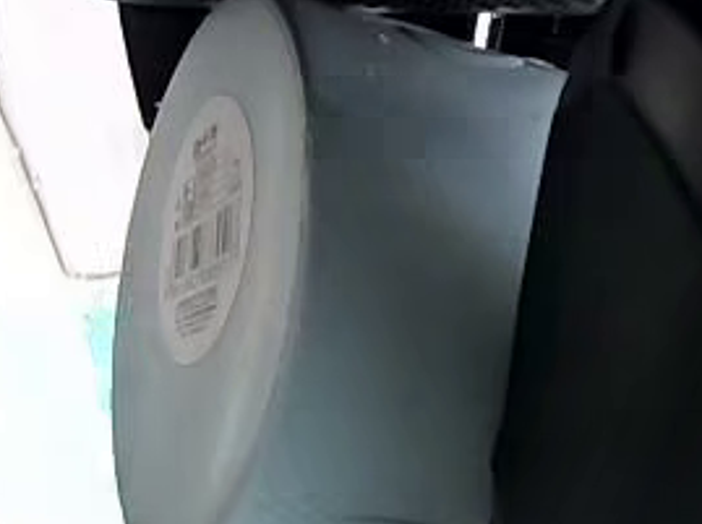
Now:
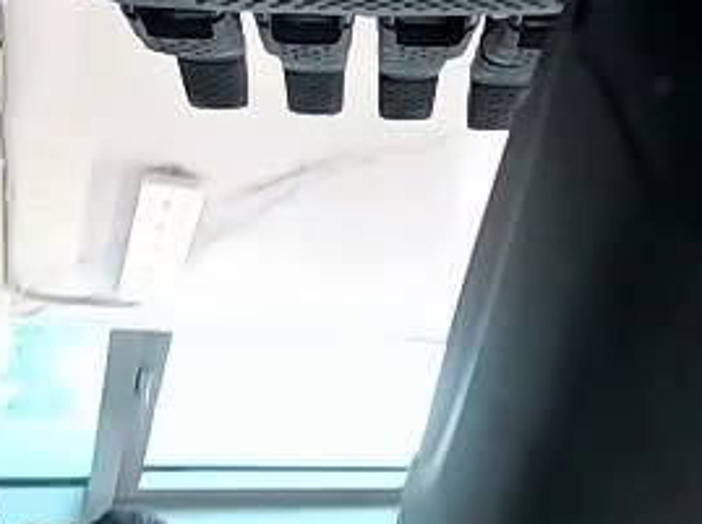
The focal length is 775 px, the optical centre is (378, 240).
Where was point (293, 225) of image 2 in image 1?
hidden
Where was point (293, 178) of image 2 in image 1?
hidden
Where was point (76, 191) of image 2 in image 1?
[96, 163]
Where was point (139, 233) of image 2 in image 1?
hidden
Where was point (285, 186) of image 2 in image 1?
hidden
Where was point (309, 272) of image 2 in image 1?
hidden
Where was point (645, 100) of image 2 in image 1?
on the gripper
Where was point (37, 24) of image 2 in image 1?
out of view
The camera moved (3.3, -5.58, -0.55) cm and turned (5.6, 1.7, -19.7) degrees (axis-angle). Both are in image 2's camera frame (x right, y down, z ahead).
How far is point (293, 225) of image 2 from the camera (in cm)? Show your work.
In image 1: hidden, so can't triangulate
Depth ≈ 103.6 cm
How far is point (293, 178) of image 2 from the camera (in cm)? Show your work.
In image 1: hidden, so can't triangulate
Depth ≈ 97.3 cm
